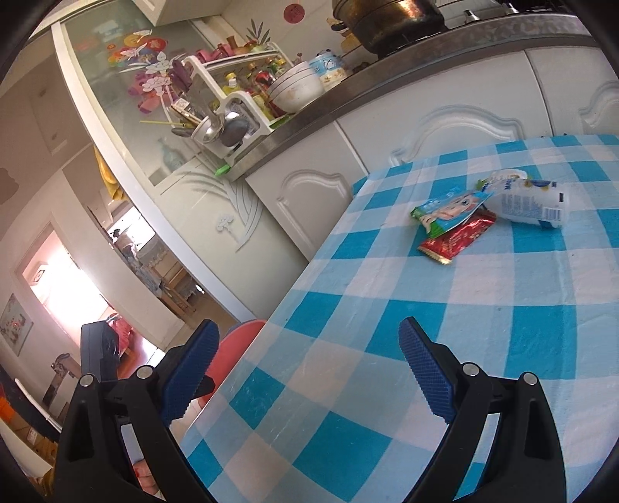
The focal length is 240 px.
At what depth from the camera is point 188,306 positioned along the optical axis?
2.517m

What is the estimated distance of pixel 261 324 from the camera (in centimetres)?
46.6

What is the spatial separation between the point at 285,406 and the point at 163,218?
653 millimetres

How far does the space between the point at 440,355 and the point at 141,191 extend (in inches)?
30.48

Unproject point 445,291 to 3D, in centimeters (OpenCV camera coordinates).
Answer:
(11.4, 3.0, 17.8)

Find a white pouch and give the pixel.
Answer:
(529, 200)

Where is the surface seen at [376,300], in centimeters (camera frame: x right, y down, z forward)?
(6.3, 4.3, 22.1)

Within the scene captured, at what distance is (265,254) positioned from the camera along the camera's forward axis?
2.881 feet

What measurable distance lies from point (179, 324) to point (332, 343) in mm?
2692

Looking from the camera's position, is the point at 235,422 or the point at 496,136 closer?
the point at 235,422

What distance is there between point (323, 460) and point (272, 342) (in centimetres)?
15.4

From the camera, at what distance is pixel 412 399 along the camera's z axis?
0.128 meters

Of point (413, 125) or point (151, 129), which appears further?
point (151, 129)

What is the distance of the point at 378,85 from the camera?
1.051 ft

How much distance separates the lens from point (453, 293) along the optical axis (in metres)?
0.172

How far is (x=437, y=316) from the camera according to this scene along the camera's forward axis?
0.548 feet

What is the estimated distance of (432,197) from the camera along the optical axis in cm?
29.2

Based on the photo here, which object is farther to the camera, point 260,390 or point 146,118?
point 146,118
